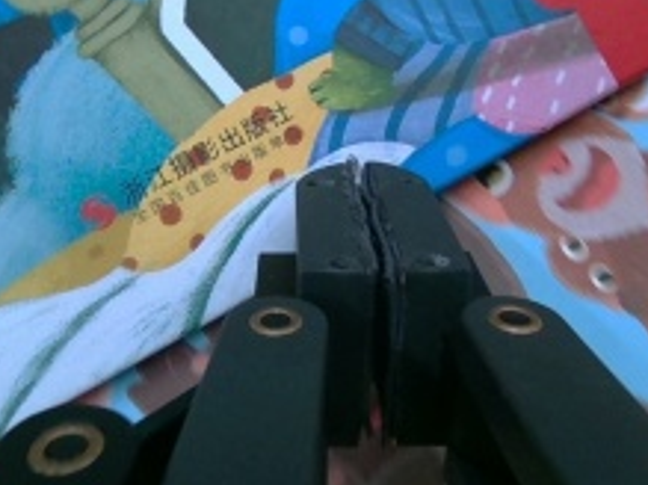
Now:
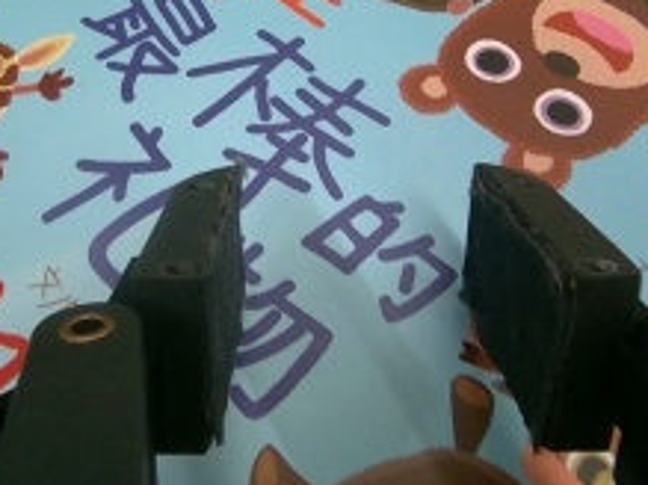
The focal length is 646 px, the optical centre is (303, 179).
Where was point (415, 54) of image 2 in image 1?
out of view
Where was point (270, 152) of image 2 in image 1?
hidden
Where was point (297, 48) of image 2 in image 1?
out of view
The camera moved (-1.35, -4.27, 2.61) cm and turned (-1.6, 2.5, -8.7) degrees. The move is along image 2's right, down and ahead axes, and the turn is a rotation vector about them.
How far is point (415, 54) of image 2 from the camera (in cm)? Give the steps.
Match in image 1: out of view, so can't triangulate
Depth ≈ 13.8 cm
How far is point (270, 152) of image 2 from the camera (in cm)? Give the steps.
Match in image 1: hidden, so can't triangulate
Depth ≈ 12.7 cm
